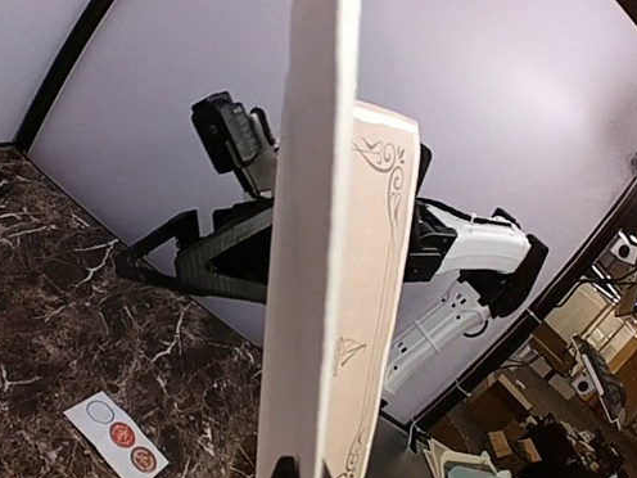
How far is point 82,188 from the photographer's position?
31.23 inches

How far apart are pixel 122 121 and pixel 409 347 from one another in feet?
2.10

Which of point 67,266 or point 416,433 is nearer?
point 67,266

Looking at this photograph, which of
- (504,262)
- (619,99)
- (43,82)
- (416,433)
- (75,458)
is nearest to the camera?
(75,458)

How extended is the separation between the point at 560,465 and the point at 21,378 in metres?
3.58

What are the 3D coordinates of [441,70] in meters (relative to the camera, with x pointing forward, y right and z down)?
(0.689, 0.209, -0.283)

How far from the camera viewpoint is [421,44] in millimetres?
680

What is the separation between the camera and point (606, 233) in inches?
28.57

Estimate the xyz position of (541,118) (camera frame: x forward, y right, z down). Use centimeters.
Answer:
(69.2, 39.5, -20.9)

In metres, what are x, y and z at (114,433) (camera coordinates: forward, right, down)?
(0.411, -0.218, 0.212)

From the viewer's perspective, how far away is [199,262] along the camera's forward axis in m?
0.22

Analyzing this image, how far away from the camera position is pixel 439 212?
17.56 inches

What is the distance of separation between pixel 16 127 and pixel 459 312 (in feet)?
2.85

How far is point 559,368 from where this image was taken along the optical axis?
79.7cm

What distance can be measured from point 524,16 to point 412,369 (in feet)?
2.02

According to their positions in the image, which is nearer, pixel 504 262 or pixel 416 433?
pixel 504 262

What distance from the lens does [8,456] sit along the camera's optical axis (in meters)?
0.30

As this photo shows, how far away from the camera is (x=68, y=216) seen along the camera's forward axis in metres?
0.67

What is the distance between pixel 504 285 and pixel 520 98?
1.154 ft

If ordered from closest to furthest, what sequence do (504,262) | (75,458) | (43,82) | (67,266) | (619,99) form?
(75,458) < (504,262) < (67,266) < (619,99) < (43,82)

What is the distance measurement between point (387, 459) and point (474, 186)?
510 millimetres

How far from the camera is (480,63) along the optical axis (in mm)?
679

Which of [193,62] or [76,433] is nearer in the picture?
[76,433]
